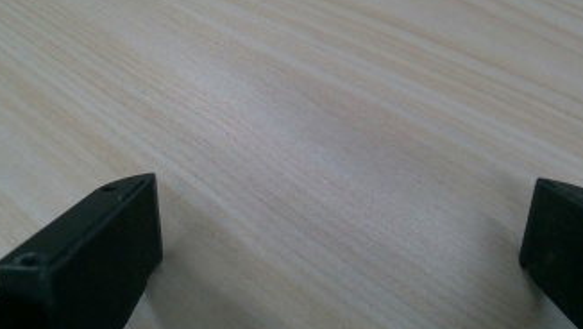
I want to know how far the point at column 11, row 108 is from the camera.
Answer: The distance between the lens and the point at column 11, row 108 is 4.7 in.
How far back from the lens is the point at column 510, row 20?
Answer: From the viewpoint of this photo, the point at column 510, row 20 is 5.2 in away.
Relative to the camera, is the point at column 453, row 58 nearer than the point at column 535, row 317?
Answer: No
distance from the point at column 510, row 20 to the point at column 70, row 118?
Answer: The direct distance between the point at column 510, row 20 and the point at column 70, row 118 works out to 5.8 in.
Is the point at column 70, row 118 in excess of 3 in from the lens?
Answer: Yes
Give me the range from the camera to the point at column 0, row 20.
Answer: From the lens, the point at column 0, row 20 is about 5.4 in away.
